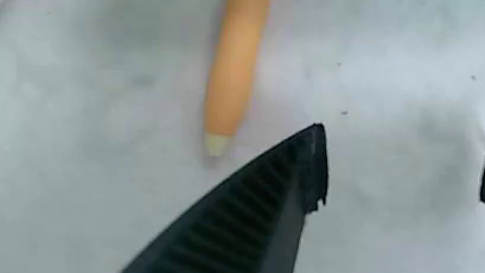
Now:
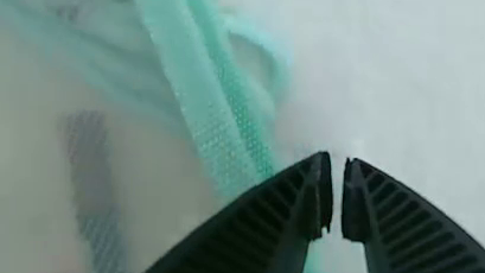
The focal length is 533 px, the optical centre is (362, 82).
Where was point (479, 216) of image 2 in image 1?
out of view
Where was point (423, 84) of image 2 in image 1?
out of view
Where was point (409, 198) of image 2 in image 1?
on the gripper
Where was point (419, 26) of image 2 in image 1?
out of view
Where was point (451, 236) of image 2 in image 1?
on the gripper
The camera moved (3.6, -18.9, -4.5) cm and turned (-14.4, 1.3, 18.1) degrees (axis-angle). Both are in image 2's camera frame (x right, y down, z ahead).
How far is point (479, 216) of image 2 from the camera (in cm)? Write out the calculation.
Same point in image 1: out of view, so can't triangulate
Estimated depth ≈ 15.6 cm
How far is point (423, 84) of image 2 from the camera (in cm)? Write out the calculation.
Same point in image 1: out of view, so can't triangulate
Estimated depth ≈ 15.2 cm
